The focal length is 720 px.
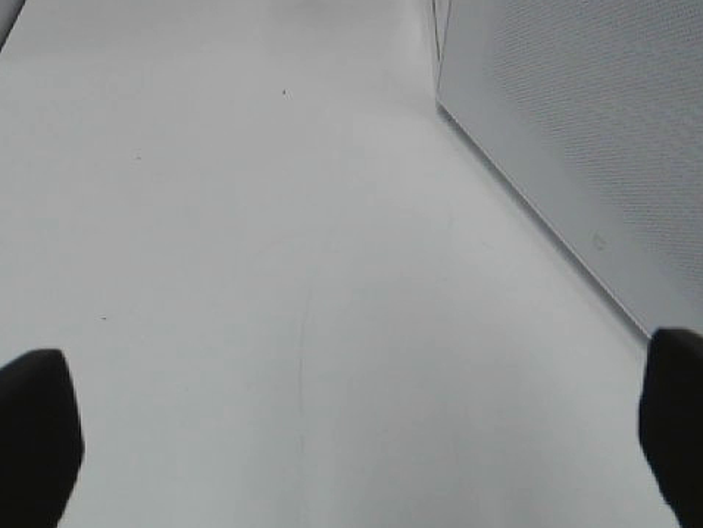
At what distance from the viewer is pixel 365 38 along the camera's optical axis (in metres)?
0.607

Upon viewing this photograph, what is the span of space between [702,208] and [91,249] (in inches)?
13.79

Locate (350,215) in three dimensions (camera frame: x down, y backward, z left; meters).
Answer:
(-0.032, -0.483, 0.000)

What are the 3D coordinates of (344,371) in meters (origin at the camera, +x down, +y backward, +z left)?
(0.060, -0.409, 0.004)

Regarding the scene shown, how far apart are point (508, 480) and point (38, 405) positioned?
304mm

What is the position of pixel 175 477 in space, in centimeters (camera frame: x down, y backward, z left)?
(10.7, -36.9, 8.8)

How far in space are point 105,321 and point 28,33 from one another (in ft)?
1.011

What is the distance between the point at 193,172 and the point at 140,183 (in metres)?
0.036

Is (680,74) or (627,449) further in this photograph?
(627,449)

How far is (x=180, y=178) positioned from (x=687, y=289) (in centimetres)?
32.6

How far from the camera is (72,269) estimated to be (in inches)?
17.73

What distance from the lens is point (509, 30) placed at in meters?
0.433

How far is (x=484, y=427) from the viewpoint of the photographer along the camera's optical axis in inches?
15.30

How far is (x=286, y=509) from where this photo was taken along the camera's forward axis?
0.359 m

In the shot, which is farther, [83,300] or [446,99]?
[446,99]

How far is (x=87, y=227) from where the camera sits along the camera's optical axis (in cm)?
47.3

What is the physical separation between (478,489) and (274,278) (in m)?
0.173

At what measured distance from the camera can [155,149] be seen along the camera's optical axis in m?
0.519

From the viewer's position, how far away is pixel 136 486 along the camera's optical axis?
1.202 feet

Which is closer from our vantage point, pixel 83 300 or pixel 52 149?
pixel 83 300

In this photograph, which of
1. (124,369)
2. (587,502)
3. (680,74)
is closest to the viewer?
(680,74)

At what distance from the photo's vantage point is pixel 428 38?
609 mm

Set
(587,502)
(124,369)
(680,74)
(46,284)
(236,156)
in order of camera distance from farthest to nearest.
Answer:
(236,156) → (46,284) → (124,369) → (587,502) → (680,74)
